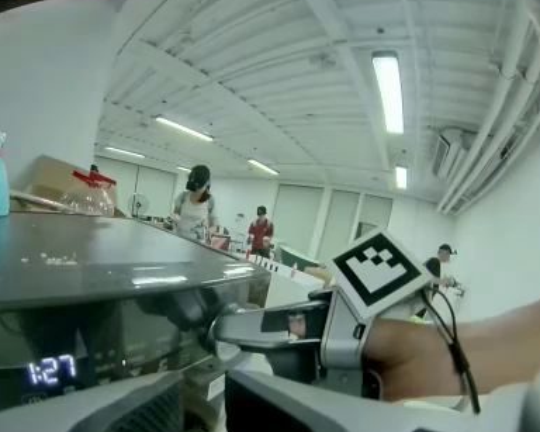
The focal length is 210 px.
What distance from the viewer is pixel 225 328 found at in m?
0.176

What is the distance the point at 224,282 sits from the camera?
0.687 ft

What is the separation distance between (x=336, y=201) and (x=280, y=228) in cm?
158.2

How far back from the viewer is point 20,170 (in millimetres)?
728

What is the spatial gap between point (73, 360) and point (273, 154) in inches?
203.59

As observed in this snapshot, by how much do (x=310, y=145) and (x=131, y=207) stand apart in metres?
4.404

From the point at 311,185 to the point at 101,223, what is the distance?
5619mm

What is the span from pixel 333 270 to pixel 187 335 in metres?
0.143

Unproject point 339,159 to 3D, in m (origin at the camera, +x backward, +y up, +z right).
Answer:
(-4.585, 1.162, 1.435)

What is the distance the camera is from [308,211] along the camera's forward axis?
566.8 cm

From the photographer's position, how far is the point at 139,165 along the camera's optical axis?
500.7 cm

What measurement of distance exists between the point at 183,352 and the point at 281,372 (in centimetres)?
9.6

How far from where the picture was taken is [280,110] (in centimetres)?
324.9

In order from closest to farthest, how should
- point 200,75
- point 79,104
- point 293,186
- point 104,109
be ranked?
point 79,104, point 200,75, point 104,109, point 293,186

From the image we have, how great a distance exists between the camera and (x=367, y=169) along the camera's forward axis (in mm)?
4599

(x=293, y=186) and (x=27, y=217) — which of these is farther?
(x=293, y=186)

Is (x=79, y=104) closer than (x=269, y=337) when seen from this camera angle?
No

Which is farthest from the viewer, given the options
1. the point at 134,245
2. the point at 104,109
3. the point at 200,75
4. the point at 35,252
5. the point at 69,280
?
the point at 104,109

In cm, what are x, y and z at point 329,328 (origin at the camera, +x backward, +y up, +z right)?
(-14.5, -7.9, 4.8)

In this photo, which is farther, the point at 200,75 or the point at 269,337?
the point at 200,75

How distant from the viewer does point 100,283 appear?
113 mm

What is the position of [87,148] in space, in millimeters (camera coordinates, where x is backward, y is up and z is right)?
(-1416, 689, -1489)

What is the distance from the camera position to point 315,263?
5199 millimetres
